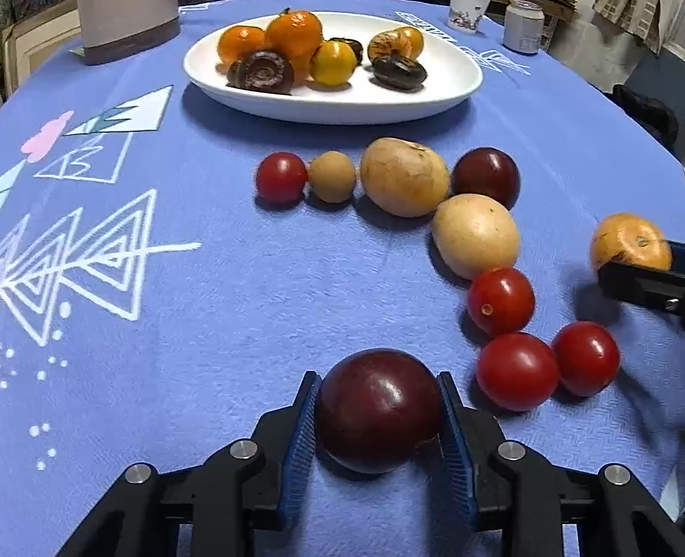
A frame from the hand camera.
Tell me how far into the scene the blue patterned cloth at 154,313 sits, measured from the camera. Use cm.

14.4 cm

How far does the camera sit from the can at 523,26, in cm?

42.7 cm

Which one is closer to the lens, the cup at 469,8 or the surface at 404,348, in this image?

the surface at 404,348

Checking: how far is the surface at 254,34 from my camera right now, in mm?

255 mm

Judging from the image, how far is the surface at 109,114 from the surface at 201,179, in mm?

164 mm

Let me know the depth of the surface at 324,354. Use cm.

13.9 cm

